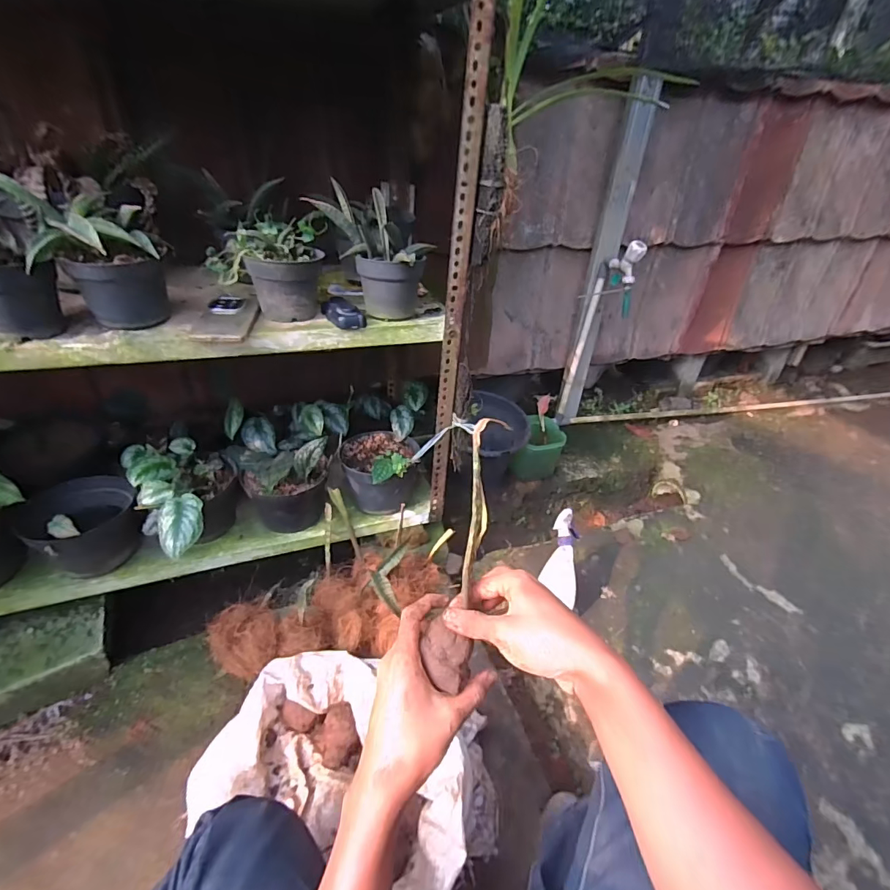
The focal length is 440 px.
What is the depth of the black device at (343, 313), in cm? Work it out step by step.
Edge pixels: (324, 302), (363, 328)
Physical size ~ 8.0 cm
Size in pixels = sqrt((363 - 324)**2 + (328 - 302)**2) = 47 px
Distance = focal length * physical size / size in pixels = 440 * 8.0 / 47 = 74.9 cm
